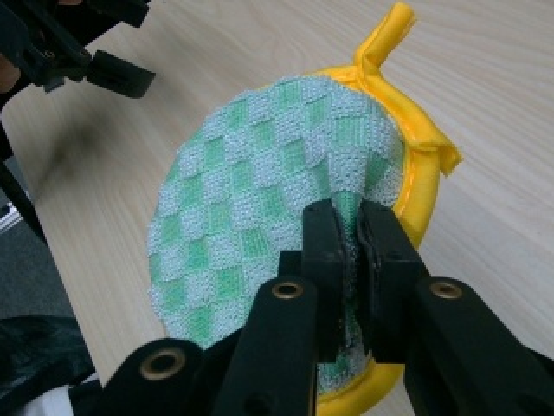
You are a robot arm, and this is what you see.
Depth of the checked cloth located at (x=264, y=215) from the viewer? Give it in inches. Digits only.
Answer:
4.4
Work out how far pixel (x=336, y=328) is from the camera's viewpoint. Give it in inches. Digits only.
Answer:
3.0
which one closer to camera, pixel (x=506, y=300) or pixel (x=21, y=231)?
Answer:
pixel (x=506, y=300)
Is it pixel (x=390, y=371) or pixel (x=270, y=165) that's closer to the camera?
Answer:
pixel (x=390, y=371)
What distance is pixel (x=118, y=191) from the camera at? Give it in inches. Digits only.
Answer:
12.4
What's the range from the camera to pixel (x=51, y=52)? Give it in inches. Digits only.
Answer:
9.4
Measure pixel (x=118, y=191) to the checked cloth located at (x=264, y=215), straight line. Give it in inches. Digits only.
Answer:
9.4
